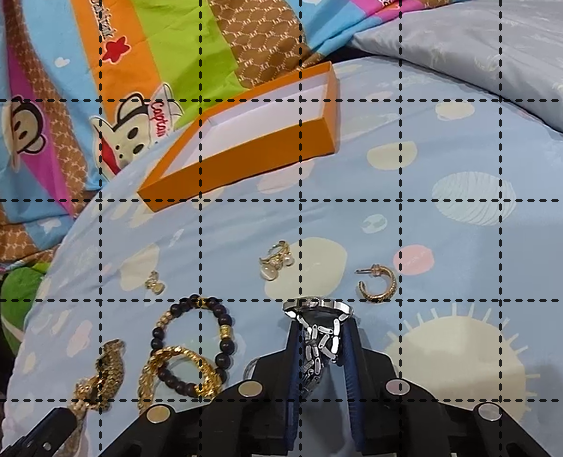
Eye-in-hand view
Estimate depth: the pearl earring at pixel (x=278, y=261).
Approximately 17.2 centimeters
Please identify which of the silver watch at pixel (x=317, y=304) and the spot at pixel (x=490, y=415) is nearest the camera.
The spot at pixel (x=490, y=415)
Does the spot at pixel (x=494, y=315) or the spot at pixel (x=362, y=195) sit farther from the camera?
The spot at pixel (x=362, y=195)
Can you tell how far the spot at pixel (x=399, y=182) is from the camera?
Approximately 17.8 centimeters
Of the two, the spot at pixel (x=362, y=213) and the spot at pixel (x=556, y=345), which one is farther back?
The spot at pixel (x=362, y=213)
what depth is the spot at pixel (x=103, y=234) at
Approximately 35.8 centimeters
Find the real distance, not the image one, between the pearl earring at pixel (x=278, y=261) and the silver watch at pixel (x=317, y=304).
Approximately 5.4 centimeters
